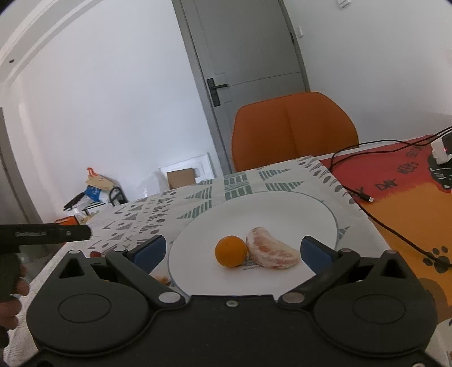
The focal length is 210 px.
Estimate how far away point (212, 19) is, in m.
1.276
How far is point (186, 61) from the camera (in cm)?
142.0
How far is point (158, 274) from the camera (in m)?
0.265
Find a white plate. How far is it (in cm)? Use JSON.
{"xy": [291, 216], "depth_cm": 27.8}
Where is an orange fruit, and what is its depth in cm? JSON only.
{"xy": [231, 250], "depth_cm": 23.3}
